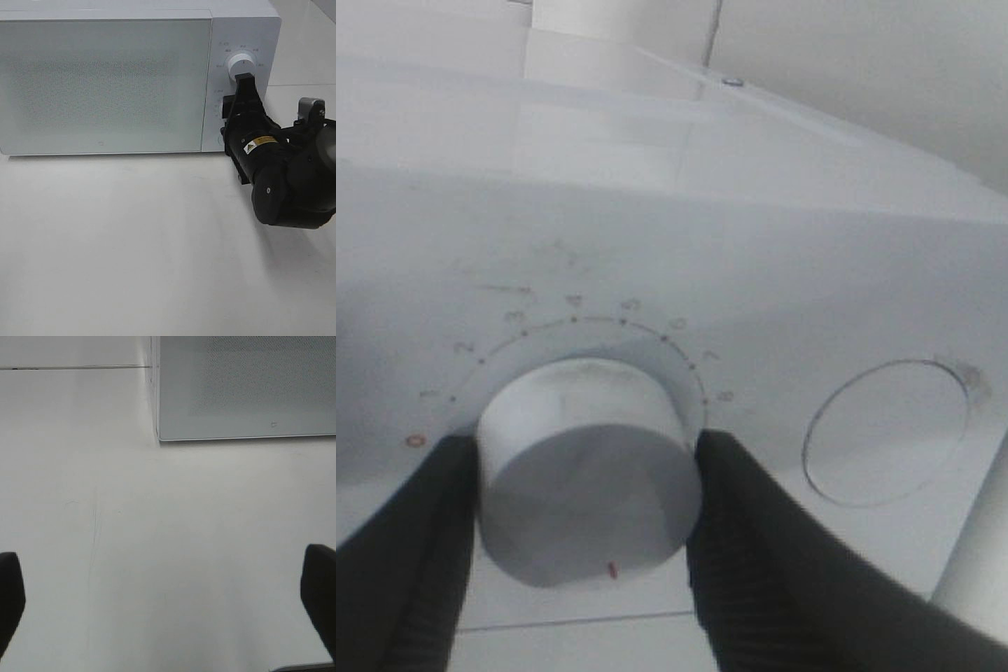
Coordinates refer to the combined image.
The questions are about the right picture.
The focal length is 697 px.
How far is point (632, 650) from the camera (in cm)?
14.6
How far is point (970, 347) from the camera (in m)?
0.127
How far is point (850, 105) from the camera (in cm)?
23.8
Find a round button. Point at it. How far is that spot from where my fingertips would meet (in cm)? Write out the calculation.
Where the fingertips would meet: at (578, 490), depth ≈ 12.0 cm
Round button: at (885, 433), depth ≈ 13.2 cm
Forward = object depth - fingertip depth = 13.2 - 12.0 = 1.2 cm
Right of the fingertips ≈ 5.8 cm
Down from the fingertips ≈ -0.8 cm
Straight-line distance = sqrt(forward^2 + right^2 + down^2) = sqrt(1.2^2 + 5.8^2 + (-0.8)^2) = 6.0 cm
